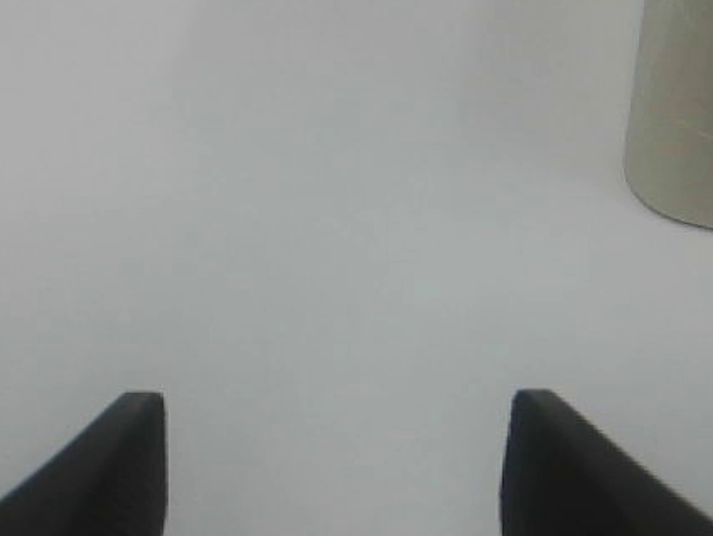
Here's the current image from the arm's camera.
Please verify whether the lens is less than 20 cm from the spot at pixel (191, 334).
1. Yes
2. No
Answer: 2. No
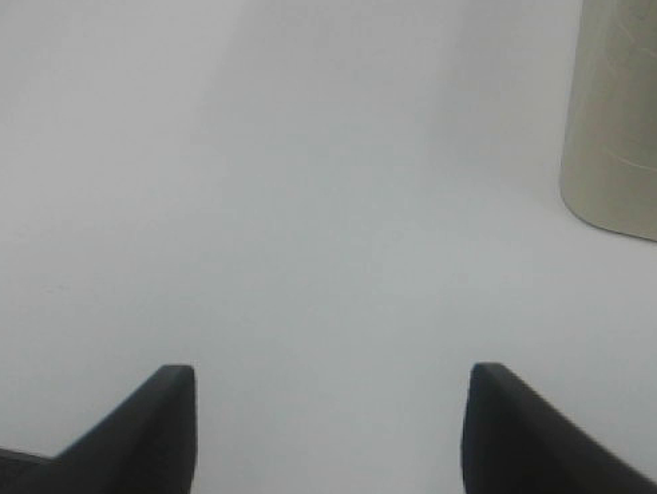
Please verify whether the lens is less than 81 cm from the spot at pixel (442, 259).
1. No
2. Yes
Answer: 2. Yes
